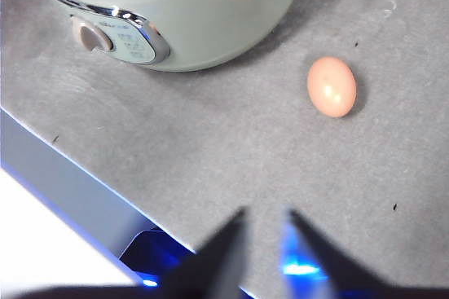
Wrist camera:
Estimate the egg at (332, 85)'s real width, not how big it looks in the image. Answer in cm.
about 4.4 centimeters
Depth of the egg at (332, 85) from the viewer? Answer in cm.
about 32.9 centimeters
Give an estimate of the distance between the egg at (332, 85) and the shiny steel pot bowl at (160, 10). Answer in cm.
about 15.6 centimeters
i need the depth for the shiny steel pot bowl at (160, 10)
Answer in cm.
about 28.4 centimeters
